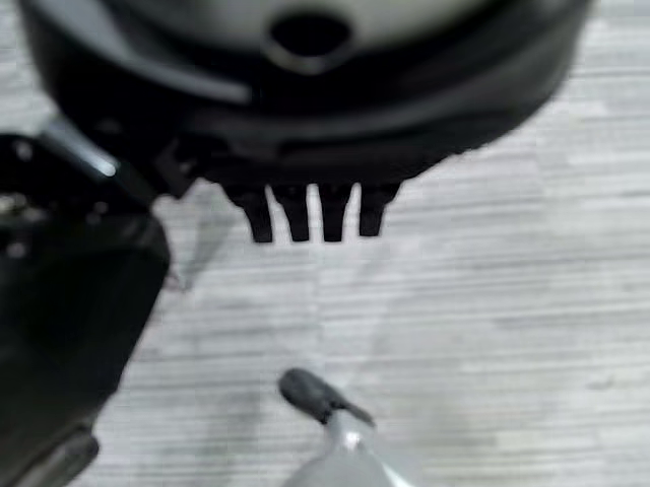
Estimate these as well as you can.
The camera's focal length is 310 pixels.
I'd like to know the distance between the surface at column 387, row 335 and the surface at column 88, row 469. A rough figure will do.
It comes to 70cm.
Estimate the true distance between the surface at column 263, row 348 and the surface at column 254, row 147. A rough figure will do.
Around 64cm, point to point.
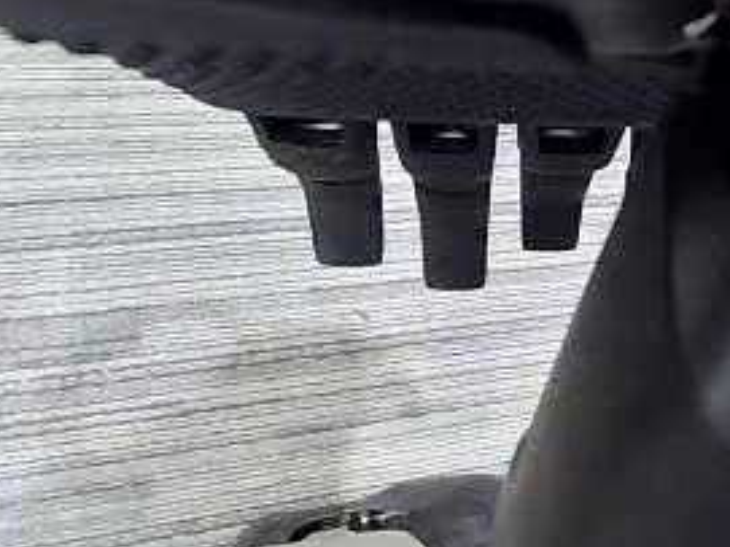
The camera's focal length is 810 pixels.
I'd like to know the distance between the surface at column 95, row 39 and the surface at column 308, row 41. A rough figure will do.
It comes to 2cm.
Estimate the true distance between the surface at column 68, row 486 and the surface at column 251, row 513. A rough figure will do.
Around 11cm, point to point.
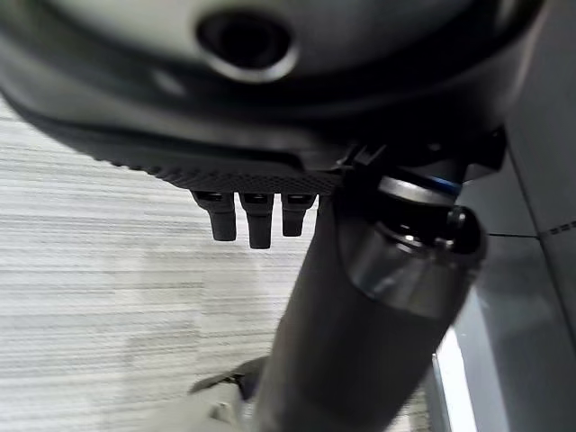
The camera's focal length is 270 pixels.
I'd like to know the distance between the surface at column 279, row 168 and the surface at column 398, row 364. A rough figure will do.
It comes to 7cm.
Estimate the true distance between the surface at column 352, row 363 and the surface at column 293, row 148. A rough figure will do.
Around 7cm, point to point.
